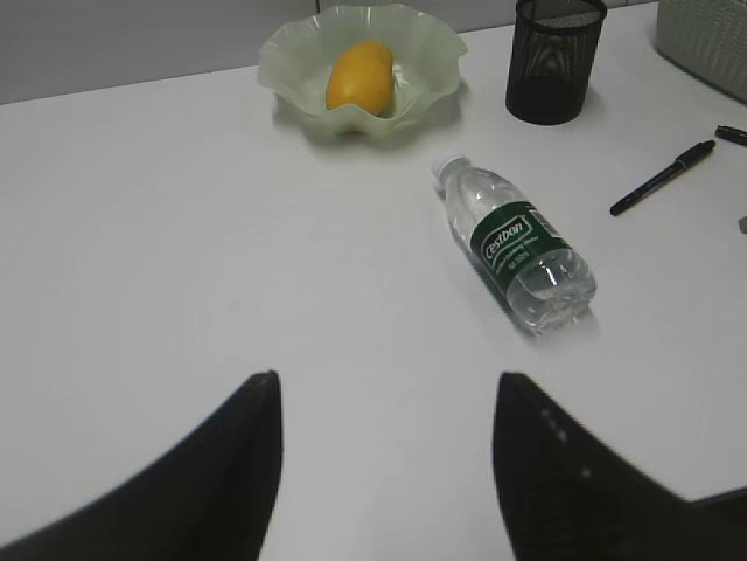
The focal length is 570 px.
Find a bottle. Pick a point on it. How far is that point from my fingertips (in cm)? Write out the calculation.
Where the fingertips would meet: pixel (384, 412), depth ~ 12.0 cm
Bottle: pixel (545, 283), depth ~ 39.2 cm
Forward = object depth - fingertip depth = 39.2 - 12.0 = 27.2 cm
Right of the fingertips ~ 11.5 cm
Down from the fingertips ~ -1.7 cm
Distance = sqrt(forward**2 + right**2 + down**2) = sqrt(27.2**2 + 11.5**2 + (-1.7)**2) = 29.6 cm
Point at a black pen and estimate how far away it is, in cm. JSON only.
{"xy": [685, 160], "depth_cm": 51.9}
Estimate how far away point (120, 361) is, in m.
0.419
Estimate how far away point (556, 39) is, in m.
0.522
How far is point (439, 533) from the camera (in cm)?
33.0
